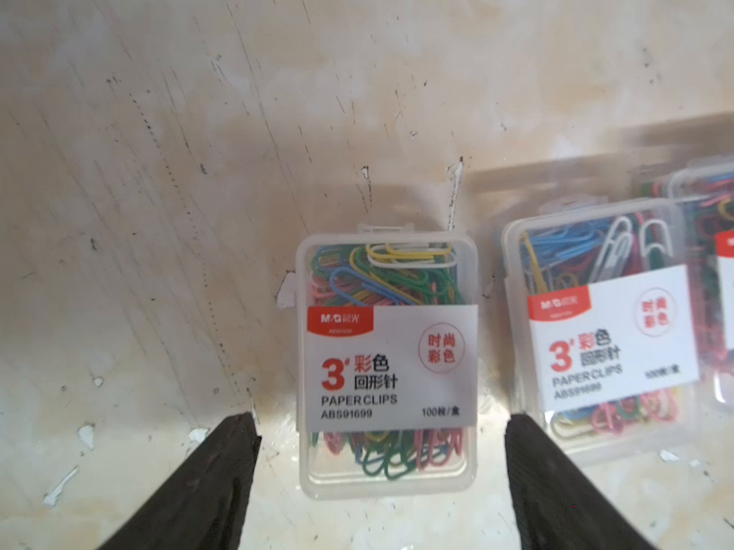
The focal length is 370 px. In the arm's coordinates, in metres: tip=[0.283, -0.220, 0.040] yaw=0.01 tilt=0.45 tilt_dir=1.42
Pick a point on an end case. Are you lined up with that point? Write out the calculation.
End case: pixel (396, 355)
Where the gripper would land: (369, 429)
Error right in the image: about 0.007 m
Error up in the image: about 0.019 m
Image right, in the arm's axes = (cos(yaw), sin(yaw)) = (cos(0.01), sin(0.01)) = (1.000, 0.010)
Image up, in the arm's axes = (-sin(yaw), cos(yaw)) = (-0.010, 1.000)
Move = error right * image right + error up * image up = 0.007 * (1.000, 0.010) + 0.019 * (-0.010, 1.000) = (0.007, 0.019) m
New position = tip + move = (0.283, -0.220) + (0.007, 0.019) = (0.290, -0.201) m
Distance to move = sqrt(0.007^2 + 0.019^2) = 0.02025 m
Lined up (within 0.02 m)? 0.02025 >= 0.02, so no
